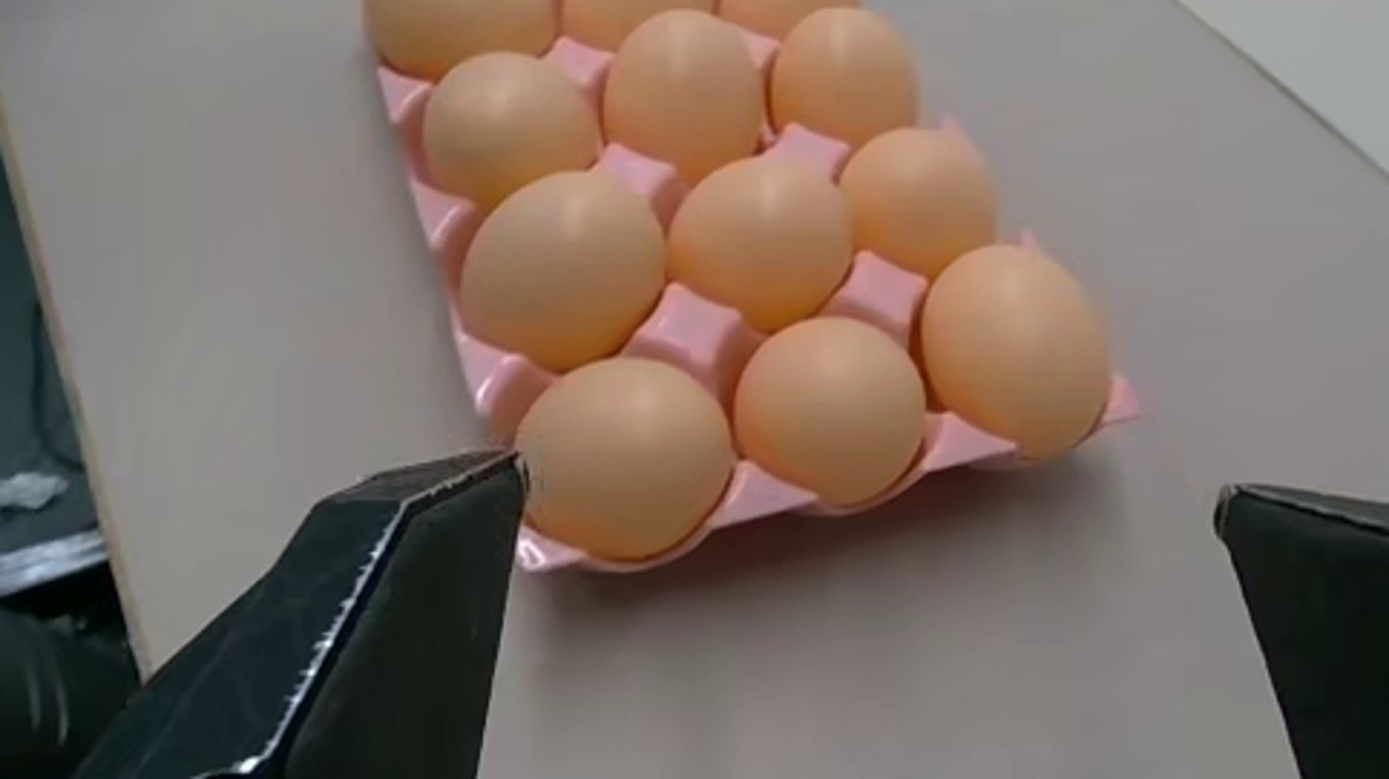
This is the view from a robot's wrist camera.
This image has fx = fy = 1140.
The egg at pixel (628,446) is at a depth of 205 mm.
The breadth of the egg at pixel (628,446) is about 41 mm.
